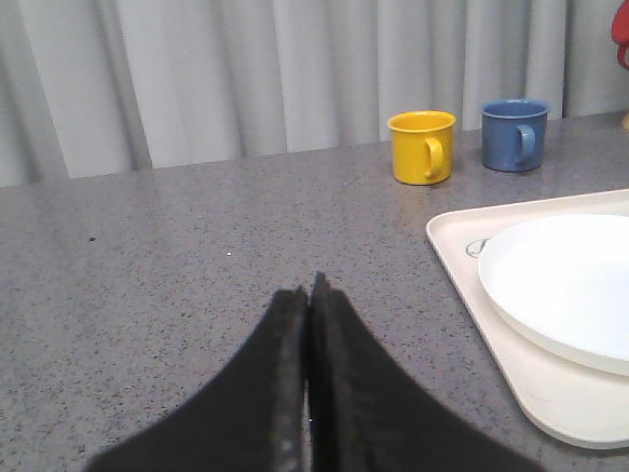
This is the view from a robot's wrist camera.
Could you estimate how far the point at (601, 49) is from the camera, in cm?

approx. 72.5 centimeters

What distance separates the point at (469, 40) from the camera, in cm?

approx. 70.5 centimeters

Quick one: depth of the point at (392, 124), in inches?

approx. 23.9 inches

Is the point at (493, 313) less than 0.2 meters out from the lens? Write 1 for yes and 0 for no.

0

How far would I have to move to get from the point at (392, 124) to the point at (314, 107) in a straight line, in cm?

approx. 16.1 centimeters

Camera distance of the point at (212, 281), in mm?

approx. 465 millimeters

